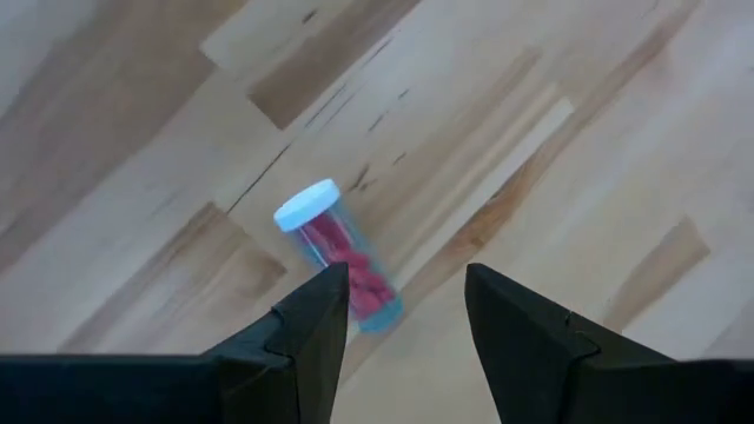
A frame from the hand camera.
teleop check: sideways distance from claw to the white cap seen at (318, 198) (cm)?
Left 3.4 cm.
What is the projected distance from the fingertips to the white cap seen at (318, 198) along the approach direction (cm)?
4.3 cm.
